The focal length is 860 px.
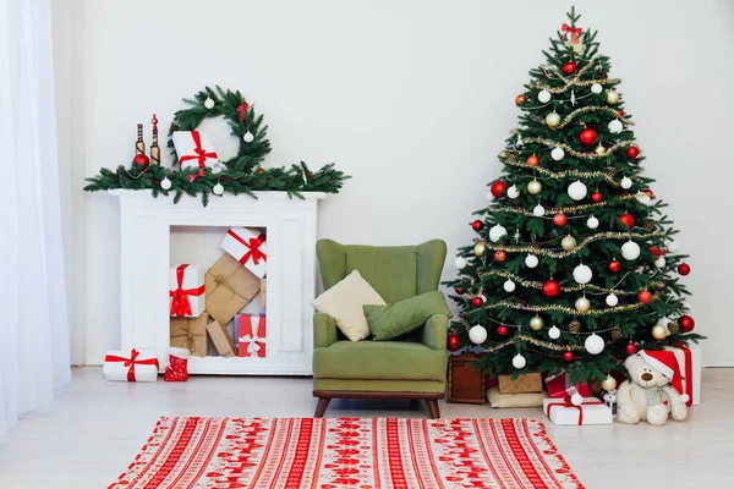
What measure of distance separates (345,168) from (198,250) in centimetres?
112

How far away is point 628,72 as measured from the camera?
18.8 ft

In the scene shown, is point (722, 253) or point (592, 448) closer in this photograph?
point (592, 448)

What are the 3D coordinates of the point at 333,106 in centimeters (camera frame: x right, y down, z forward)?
(-22, -91, 566)

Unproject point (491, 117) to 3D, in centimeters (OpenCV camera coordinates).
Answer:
(82, -84, 568)

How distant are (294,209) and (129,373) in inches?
56.4

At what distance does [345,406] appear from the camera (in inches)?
189

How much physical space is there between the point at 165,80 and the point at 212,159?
666 millimetres

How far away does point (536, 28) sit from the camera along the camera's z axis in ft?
18.5

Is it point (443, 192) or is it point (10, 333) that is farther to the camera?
point (443, 192)

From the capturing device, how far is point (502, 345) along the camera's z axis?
15.6 ft

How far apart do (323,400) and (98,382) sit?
64.1 inches

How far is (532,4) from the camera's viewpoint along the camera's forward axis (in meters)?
5.64

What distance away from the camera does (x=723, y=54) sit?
18.9 feet

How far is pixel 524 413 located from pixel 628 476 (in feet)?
3.65

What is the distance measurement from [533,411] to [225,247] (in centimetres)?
220

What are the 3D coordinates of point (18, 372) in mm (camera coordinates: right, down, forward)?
(-1786, 656, 4395)

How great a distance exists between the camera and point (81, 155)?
18.5 ft

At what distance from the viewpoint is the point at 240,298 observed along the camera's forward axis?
5.64m

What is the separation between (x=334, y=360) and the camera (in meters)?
4.40

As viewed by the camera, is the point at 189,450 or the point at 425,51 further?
the point at 425,51
